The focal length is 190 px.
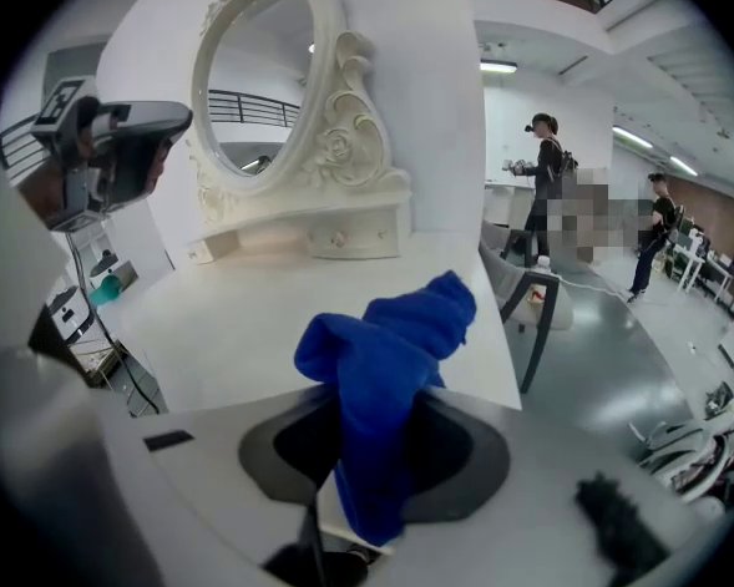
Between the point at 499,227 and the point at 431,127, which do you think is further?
the point at 499,227

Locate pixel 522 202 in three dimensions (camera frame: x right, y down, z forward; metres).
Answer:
(2.128, -1.260, 1.951)

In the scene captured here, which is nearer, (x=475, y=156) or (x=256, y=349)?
(x=256, y=349)

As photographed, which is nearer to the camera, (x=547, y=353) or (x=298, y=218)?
(x=298, y=218)

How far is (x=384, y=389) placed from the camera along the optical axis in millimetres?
80

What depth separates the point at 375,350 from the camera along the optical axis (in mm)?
89

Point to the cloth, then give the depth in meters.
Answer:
[395,343], 0.093 meters

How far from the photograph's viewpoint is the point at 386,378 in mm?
83

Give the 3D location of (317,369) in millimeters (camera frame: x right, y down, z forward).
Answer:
(-28, 42, 99)

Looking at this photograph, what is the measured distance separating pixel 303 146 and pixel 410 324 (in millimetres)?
417

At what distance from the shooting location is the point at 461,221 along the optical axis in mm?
349

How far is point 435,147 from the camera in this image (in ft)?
0.93

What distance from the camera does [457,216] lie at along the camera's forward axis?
13.64 inches

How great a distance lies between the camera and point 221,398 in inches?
5.15

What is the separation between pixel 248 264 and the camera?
39.2 centimetres

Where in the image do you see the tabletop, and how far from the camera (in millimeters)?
(252, 319), 218 millimeters

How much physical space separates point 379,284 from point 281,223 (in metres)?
0.38

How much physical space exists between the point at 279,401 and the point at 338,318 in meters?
0.05

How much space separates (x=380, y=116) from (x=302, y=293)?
13.83 inches
